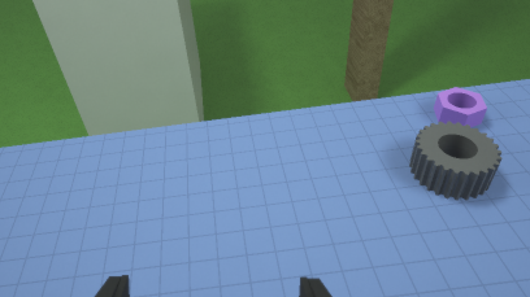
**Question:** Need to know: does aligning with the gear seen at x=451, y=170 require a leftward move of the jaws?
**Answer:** nope

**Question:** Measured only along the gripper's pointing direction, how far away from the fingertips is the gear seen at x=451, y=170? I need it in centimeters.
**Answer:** Estimated 5.8 centimeters.

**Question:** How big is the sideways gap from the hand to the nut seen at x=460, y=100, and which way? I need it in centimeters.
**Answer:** 12.3 centimeters to the right, roughly.

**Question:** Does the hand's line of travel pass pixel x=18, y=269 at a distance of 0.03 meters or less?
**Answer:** nope

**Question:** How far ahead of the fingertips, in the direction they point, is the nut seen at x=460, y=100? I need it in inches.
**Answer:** 4.3 inches in the pointing direction.

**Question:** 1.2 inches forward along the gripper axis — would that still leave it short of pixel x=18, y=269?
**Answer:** yep

